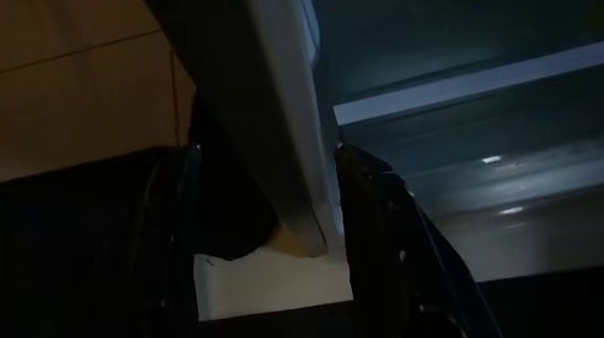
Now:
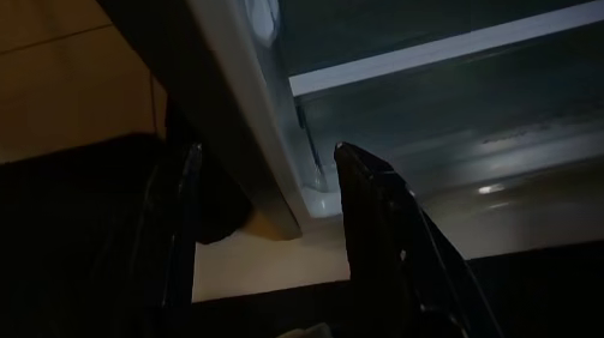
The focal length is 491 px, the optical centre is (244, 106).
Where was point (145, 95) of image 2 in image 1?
[167, 109]
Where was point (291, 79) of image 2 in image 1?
[335, 108]
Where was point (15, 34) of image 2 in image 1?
[36, 46]
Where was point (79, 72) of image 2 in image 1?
[100, 85]
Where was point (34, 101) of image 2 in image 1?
[55, 113]
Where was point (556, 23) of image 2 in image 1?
[601, 54]
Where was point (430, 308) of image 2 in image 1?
on the gripper
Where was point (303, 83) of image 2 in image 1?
[346, 112]
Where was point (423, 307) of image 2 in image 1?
on the gripper
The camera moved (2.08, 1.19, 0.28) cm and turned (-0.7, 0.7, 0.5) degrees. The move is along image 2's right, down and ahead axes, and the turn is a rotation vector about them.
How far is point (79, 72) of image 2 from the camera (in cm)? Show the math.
Same point in image 1: (100, 85)
Lens distortion: small
With the camera's turn undone = (100, 85) rotated by (0.7, -0.7, -0.5) degrees = (93, 80)
Shift in x = 93 − 79 = 14 px
Pixels from centre = 93 − 244 = -151 px
Depth = (focal length × move right − pixels from centre × move ahead) ÷ shift = (491 × 2.08 − (-151) × 0.28) ÷ 14 = (1021.28 − (-42.28)) ÷ 14 = 1063.56 ÷ 14 = 76.0 cm
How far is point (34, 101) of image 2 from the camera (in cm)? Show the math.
Same point in image 1: (55, 113)
Lens distortion: small
With the camera's turn undone = (55, 113) rotated by (0.7, -0.7, -0.5) degrees = (48, 109)
Shift in x = 48 − 34 = 14 px
Pixels from centre = 48 − 244 = -196 px
Depth = (focal length × move right − pixels from centre × move ahead) ÷ shift = (491 × 2.08 − (-196) × 0.28) ÷ 14 = (1021.28 − (-54.88)) ÷ 14 = 1076.16 ÷ 14 = 76.9 cm
